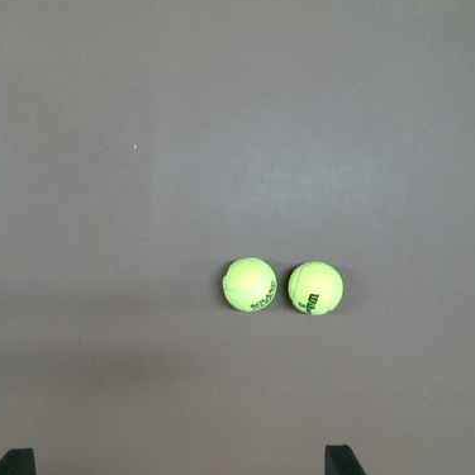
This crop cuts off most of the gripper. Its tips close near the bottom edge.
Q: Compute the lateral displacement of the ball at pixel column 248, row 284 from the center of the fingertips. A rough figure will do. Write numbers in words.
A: Right: six centimetres.
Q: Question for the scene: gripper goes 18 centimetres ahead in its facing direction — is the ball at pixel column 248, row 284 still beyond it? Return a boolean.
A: True
